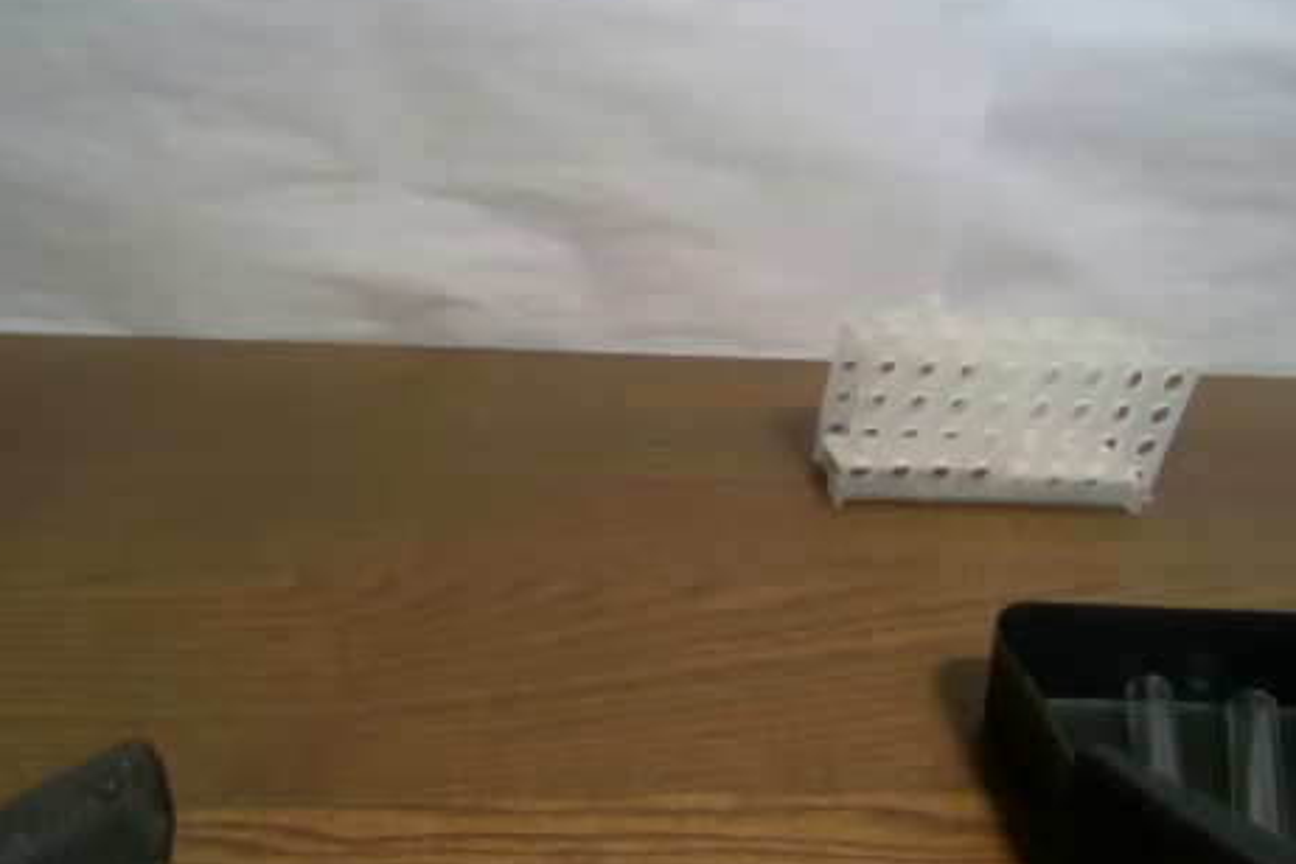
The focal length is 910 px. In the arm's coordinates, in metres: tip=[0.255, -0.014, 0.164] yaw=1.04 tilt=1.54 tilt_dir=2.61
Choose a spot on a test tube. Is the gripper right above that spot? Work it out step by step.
Test tube: pixel (1252, 711)
Going straight down, the gripper lands: below the image
Offset right in the image: about 0.261 m
Offset up in the image: about 0.224 m
Image right, in the arm's axes = (cos(yaw), sin(yaw)) = (cos(1.04), sin(1.04)) = (0.506, 0.862)
Image up, in the arm's axes = (-sin(yaw), cos(yaw)) = (-0.862, 0.506)
Move = offset right * image right + offset up * image up = 0.261 * (0.506, 0.862) + 0.224 * (-0.862, 0.506) = (-0.061, 0.338) m
New position = tip + move = (0.255, -0.014) + (-0.061, 0.338) = (0.194, 0.324) m
Length of the move = sqrt((-0.061)^2 + 0.338^2) = 0.343 m
Lined up (within 0.02 m)? 0.343 >= 0.02, so no
